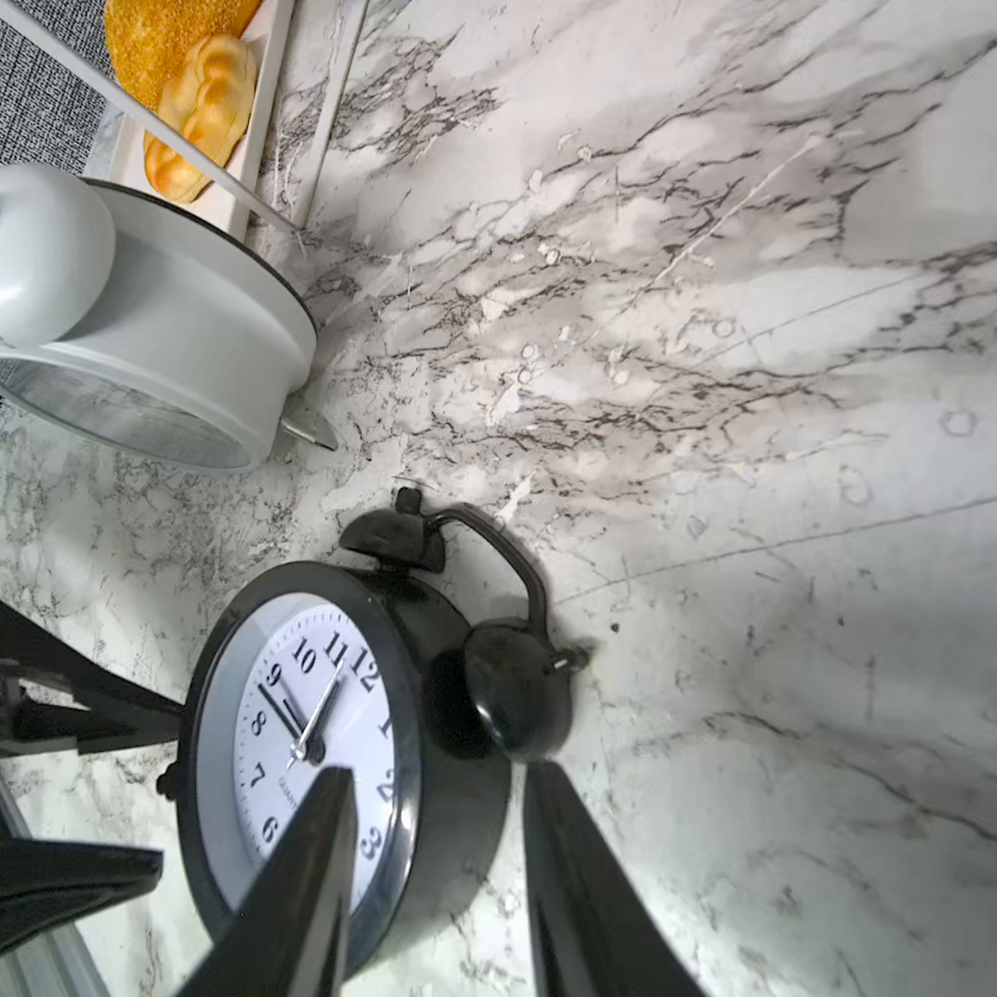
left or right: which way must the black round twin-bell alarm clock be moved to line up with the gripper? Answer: Right.
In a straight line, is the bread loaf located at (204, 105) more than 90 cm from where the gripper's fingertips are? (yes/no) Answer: No.
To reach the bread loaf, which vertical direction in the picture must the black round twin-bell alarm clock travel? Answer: Up.
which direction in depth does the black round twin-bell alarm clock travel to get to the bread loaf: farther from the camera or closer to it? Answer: Farther.
